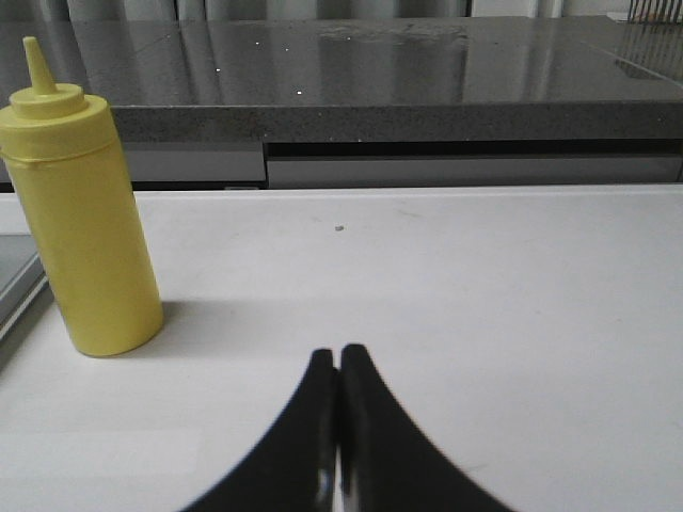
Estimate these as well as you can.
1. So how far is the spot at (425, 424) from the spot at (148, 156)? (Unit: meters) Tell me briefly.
0.427 m
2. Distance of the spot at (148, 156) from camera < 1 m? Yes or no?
Yes
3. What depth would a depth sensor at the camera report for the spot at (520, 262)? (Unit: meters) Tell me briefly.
The spot at (520, 262) sits about 0.450 m away.
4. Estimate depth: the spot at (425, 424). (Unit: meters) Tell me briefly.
Estimated at 0.306 m.
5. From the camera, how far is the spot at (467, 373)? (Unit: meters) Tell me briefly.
About 0.340 m.
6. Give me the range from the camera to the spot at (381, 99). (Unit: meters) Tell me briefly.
Around 0.553 m.
